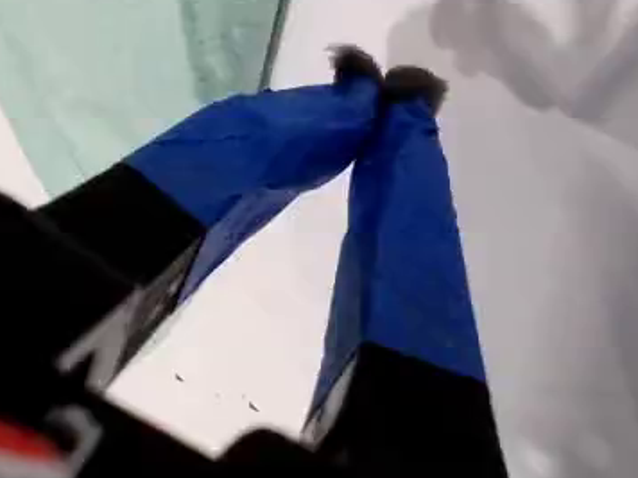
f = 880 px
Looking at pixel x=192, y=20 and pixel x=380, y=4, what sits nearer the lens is pixel x=380, y=4.
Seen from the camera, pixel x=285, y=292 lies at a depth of 10.2 in.
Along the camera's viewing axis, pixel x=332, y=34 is 8.7 in out.
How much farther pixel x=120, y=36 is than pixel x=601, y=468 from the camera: 3.3 in.
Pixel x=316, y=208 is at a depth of 9.5 in.
